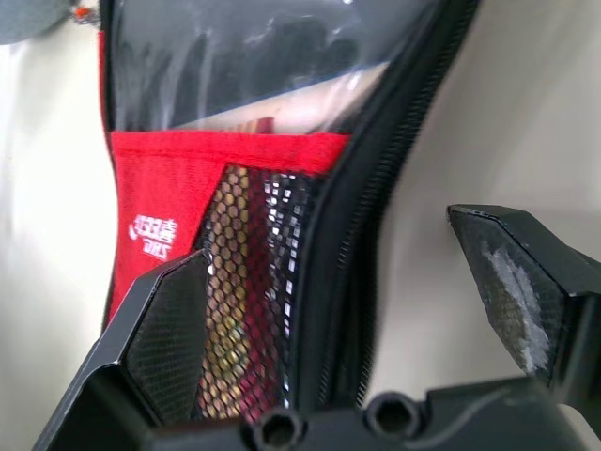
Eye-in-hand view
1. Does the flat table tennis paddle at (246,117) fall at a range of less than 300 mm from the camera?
Yes.
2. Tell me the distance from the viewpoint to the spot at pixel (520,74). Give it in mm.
About 95 mm.
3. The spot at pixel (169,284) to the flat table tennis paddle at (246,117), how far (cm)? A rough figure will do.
About 6 cm.
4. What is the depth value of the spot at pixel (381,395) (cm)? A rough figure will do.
About 6 cm.
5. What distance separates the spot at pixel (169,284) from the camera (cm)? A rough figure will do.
About 8 cm.
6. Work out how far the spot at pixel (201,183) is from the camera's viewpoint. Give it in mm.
About 124 mm.
